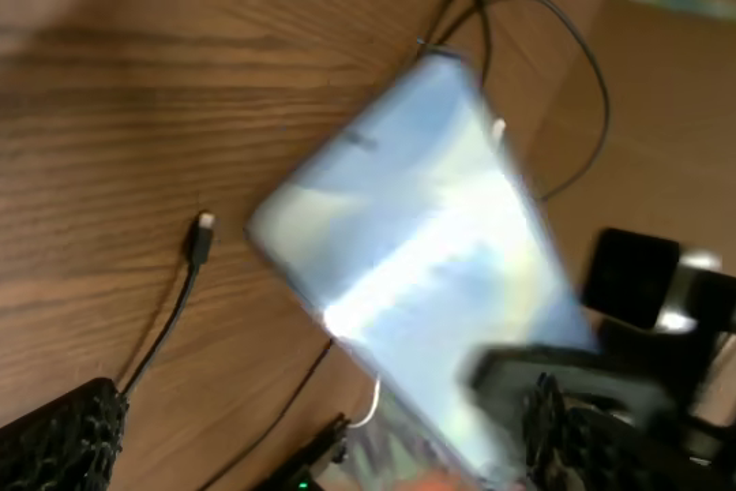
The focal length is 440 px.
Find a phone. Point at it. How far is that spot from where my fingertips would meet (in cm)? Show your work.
Where the fingertips would meet: at (326, 403), depth ~ 9.5 cm
Phone: at (424, 273), depth ~ 12.7 cm
Ahead = object depth - fingertip depth = 12.7 - 9.5 = 3.2 cm
Right of the fingertips ~ 2.8 cm
Down from the fingertips ~ -2.6 cm
Straight-line distance = sqrt(ahead**2 + right**2 + down**2) = sqrt(3.2**2 + 2.8**2 + (-2.6)**2) = 5.0 cm
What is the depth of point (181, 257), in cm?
24.6
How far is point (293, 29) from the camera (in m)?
0.231
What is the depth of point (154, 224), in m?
0.219
